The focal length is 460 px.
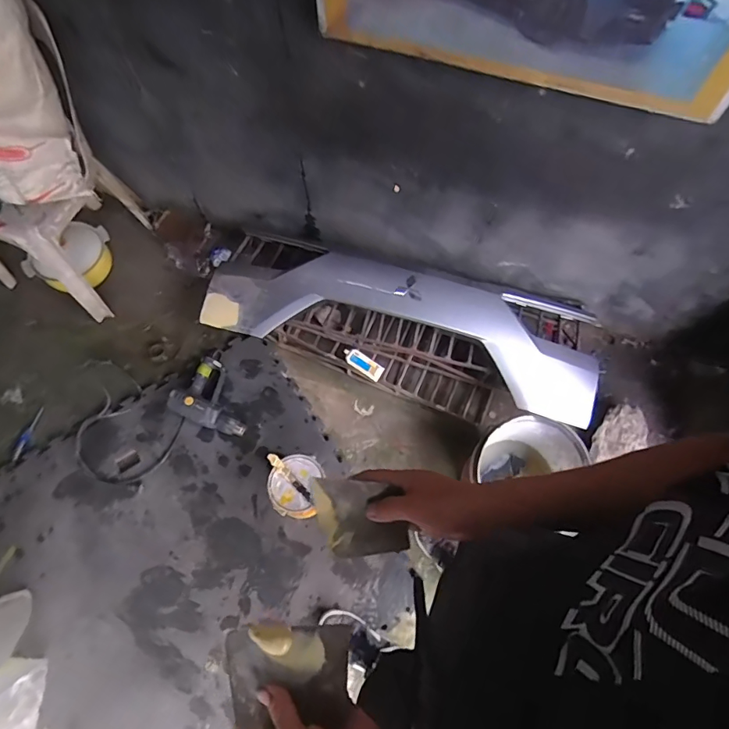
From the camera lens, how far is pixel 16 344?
61.13 inches

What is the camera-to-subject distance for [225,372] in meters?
1.539

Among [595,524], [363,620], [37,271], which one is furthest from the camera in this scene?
[37,271]

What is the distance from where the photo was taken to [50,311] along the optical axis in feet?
5.229

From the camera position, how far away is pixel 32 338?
1538 millimetres

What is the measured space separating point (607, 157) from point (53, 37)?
1431mm

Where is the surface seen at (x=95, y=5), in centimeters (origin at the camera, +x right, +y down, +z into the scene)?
(-65.1, -87.0, 111.3)

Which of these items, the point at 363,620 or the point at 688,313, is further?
the point at 688,313

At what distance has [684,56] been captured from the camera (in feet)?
2.601

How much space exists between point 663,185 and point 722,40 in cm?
34.0

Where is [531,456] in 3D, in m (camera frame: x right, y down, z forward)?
(0.504, 0.276, 1.383)

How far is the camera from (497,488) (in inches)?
17.76

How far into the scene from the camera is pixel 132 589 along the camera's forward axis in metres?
1.291

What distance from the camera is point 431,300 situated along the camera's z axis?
1.394 m

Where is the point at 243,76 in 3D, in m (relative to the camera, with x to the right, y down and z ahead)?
(-0.306, -0.733, 1.167)

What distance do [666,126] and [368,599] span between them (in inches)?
52.60

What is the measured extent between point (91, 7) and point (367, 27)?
2.428ft

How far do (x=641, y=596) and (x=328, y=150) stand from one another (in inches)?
50.56

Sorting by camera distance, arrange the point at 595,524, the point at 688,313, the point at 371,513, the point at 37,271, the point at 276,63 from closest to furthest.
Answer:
the point at 595,524 → the point at 371,513 → the point at 276,63 → the point at 688,313 → the point at 37,271

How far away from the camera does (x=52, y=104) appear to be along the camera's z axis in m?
1.220

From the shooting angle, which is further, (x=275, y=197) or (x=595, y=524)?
(x=275, y=197)

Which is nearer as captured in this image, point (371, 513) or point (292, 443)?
point (371, 513)

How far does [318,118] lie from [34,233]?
87.2cm
